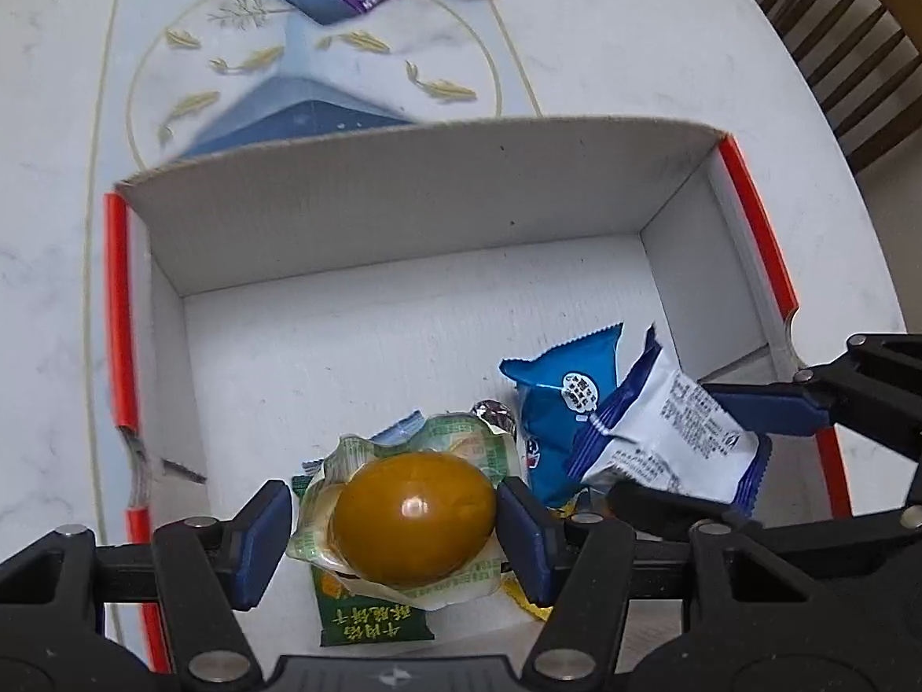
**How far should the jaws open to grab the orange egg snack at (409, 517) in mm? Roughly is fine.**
39

